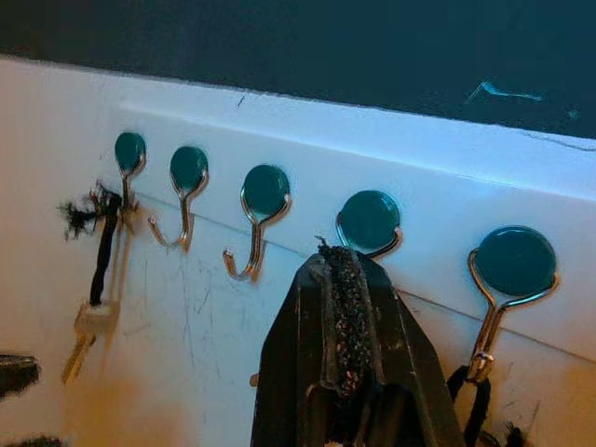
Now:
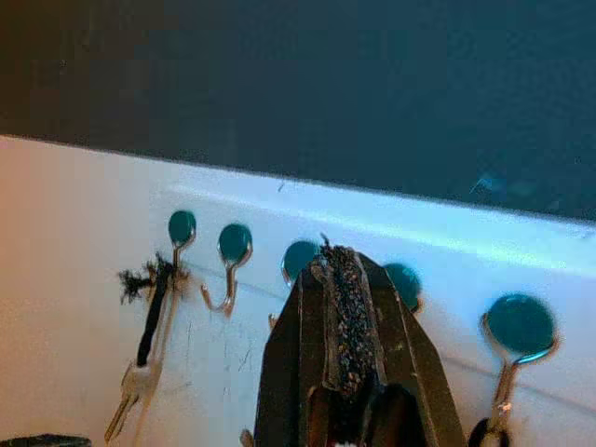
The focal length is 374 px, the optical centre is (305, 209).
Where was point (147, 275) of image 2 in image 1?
[92, 207]
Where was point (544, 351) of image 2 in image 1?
[539, 293]
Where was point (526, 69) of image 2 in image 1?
out of view
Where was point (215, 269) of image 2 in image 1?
[168, 199]
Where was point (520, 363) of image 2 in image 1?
[509, 306]
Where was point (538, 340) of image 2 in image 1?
[533, 281]
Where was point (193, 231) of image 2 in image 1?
[142, 156]
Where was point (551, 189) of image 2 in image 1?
[569, 97]
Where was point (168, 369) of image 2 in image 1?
[125, 308]
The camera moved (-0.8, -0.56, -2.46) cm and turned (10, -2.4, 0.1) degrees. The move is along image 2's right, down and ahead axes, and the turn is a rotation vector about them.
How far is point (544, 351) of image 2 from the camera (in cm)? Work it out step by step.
Same point in image 1: (539, 293)
Lens distortion: small
Without the rotation = (539, 293) rotated by (-10, 2.4, -0.1) degrees = (576, 368)
Shift in x = 576 - 544 = 32 px
Pixels from centre = 576 - 305 = 271 px
Depth = (focal length × move right - pixels from centre × move ahead) / shift = (374 × (-0.8) - 271 × (-2.46)) / 32 = (-299.2 - (-666.66)) / 32 = 367.46 / 32 = 11.5 cm
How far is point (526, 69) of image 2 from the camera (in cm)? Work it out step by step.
Same point in image 1: out of view, so can't triangulate
Depth by eye ≈ 13.5 cm
